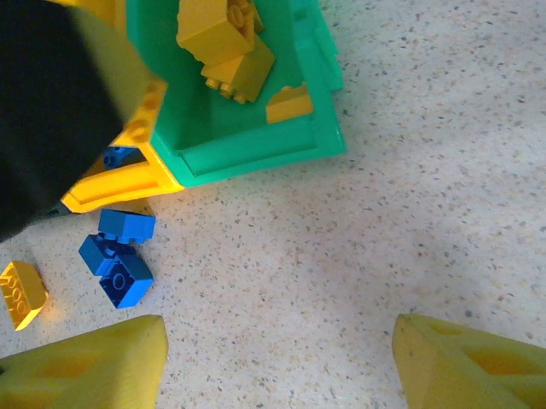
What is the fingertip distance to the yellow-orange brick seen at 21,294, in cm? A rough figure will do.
I'd put it at 35 centimeters.
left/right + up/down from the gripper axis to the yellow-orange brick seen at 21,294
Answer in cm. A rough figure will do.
The sideways and vertical offset from the gripper's axis to the yellow-orange brick seen at 21,294 is 25 centimeters left and 15 centimeters down.
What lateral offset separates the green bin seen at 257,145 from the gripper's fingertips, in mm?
For the green bin seen at 257,145: 13 millimeters left.
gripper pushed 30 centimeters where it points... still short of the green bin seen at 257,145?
nope
